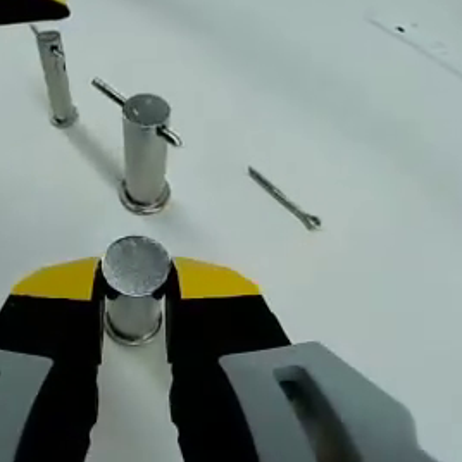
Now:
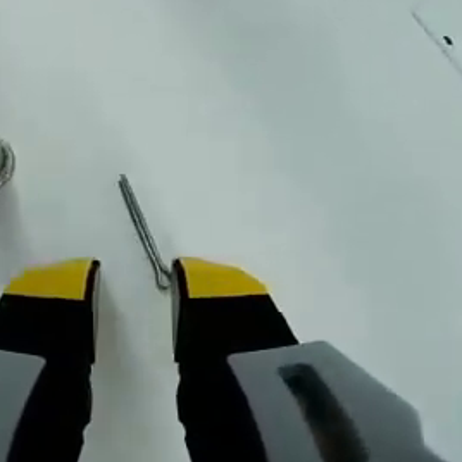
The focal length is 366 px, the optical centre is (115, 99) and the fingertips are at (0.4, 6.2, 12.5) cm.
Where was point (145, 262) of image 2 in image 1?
[295, 219]
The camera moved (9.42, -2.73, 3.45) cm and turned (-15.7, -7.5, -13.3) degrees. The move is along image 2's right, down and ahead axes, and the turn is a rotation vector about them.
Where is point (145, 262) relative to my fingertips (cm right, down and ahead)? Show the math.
Match in image 1: (295, 219)
Lens distortion: too large to triangulate
Depth ≈ 14.0 cm
Right of the camera ≈ 1.2 cm
Down from the camera ≈ 6.8 cm
From the fingertips = (right, down, depth) - fingertips = (1.2, 6.8, 14.0) - (0.4, 6.2, 12.5) = (0.8, 0.6, 1.5) cm
Is that point where the fingertips would close? maybe
